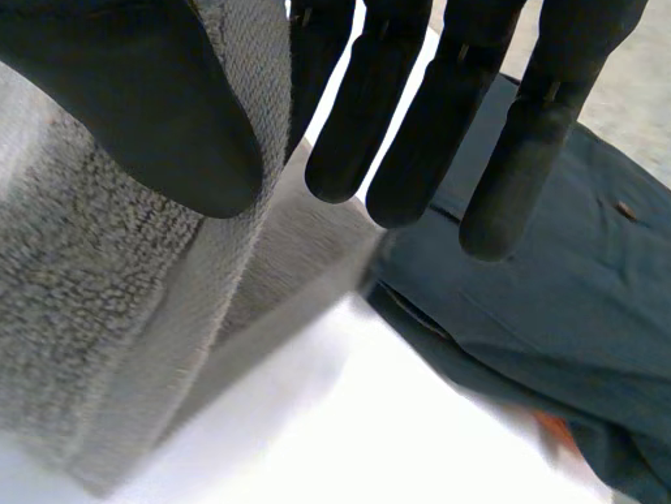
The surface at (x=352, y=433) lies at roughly 23.8 centimetres from the camera.
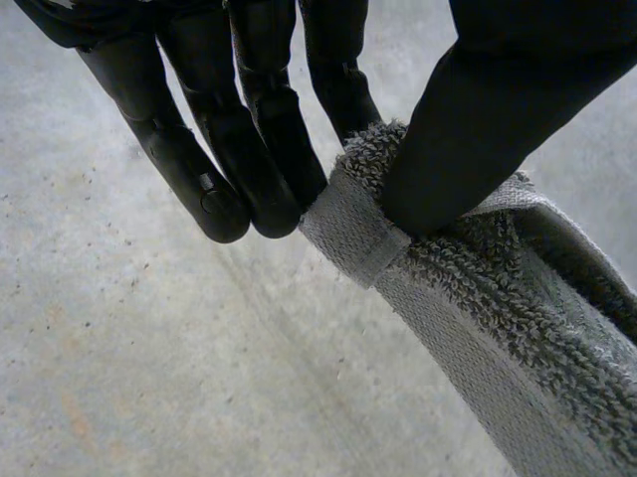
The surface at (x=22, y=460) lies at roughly 62.5 centimetres from the camera.
